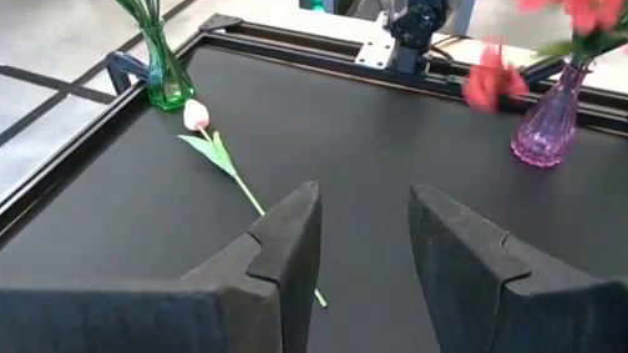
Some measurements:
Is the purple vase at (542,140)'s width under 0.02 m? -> No.
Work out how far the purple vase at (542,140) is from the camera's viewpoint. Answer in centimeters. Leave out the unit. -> 48.9
